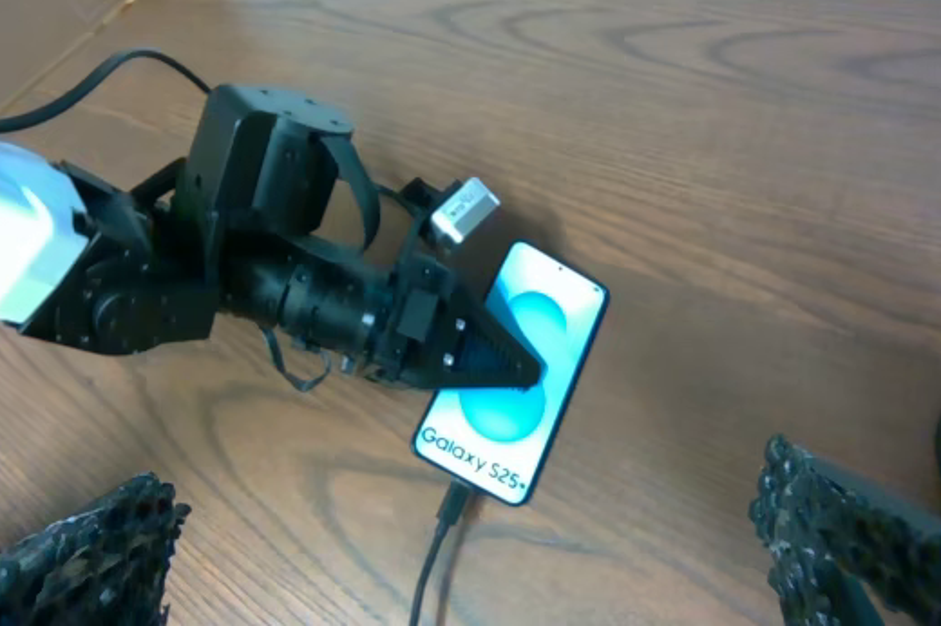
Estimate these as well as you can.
how far ahead of the gripper tips is the phone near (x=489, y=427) along its axis

~0.208 m

gripper has to go left to reach the phone? Return a boolean.

false

